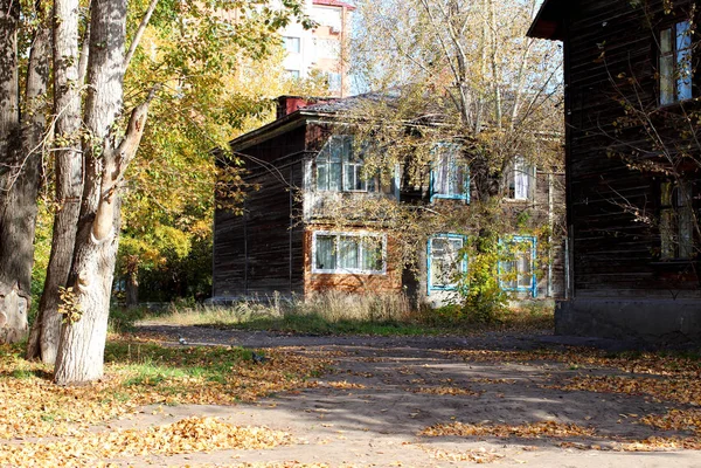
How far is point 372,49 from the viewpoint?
92.1 feet

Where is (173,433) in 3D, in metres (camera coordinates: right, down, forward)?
(-1.88, 2.12, 9.11)

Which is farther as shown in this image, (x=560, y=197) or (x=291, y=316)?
(x=560, y=197)

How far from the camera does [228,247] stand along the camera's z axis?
123 ft

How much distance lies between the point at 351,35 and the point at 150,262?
16.0 meters

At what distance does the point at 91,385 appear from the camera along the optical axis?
1186 centimetres

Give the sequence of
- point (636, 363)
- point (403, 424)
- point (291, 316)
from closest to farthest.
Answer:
1. point (403, 424)
2. point (636, 363)
3. point (291, 316)

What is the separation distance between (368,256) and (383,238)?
3.25 m

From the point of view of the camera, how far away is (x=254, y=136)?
3394 cm

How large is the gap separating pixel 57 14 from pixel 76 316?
17.0 ft

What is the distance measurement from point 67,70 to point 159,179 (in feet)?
14.4

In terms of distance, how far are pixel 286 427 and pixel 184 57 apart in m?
10.6

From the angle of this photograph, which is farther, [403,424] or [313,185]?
[313,185]

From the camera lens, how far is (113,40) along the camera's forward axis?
1263 cm

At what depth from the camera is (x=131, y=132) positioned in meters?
11.9

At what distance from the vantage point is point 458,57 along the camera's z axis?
91.1ft

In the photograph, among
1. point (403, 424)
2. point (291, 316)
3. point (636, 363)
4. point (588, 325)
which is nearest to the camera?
point (403, 424)

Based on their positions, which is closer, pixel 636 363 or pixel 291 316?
pixel 636 363

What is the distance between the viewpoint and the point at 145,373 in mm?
12758

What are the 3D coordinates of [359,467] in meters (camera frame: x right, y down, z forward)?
(0.08, 2.11, 7.75)

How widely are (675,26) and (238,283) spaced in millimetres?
22189

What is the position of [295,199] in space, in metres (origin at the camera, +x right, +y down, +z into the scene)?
(-1.98, -1.23, 30.62)

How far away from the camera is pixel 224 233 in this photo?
37.9 metres
